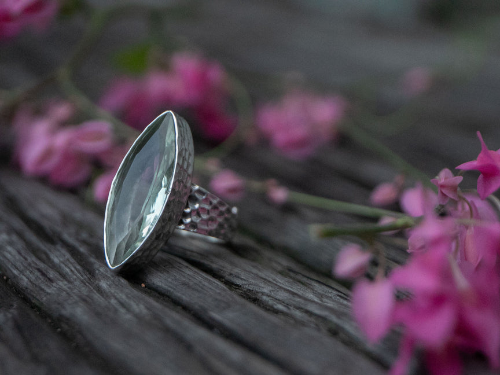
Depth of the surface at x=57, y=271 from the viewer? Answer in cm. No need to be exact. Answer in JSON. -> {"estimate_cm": 12}
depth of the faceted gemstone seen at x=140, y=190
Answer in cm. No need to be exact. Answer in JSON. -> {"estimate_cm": 12}
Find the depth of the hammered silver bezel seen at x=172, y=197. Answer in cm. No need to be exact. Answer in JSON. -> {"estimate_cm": 11}
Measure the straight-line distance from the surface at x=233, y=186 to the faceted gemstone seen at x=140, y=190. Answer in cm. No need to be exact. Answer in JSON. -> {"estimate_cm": 3}
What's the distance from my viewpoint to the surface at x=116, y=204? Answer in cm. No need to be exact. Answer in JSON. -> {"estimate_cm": 12}
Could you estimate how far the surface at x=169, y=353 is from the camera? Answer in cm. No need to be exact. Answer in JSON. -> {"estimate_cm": 10}
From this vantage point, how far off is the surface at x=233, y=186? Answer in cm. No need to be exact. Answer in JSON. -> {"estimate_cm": 14}
